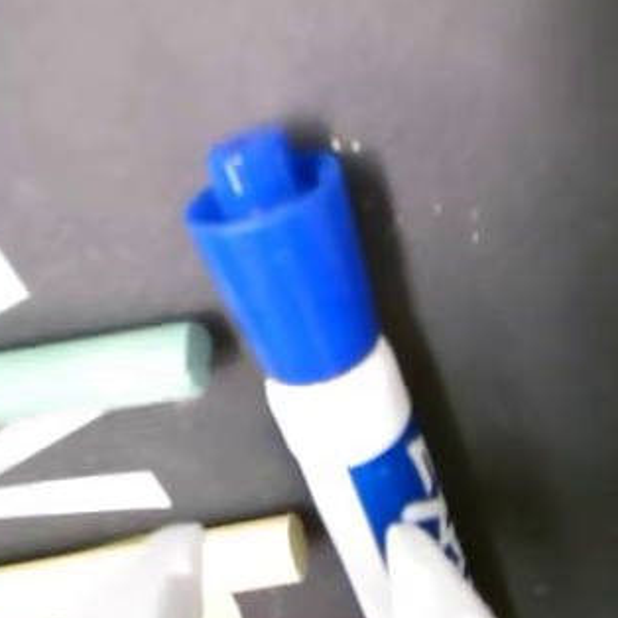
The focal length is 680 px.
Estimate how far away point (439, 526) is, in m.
0.093
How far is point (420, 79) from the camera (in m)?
0.079
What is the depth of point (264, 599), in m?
0.120
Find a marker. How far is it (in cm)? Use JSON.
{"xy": [274, 223], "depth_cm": 6.8}
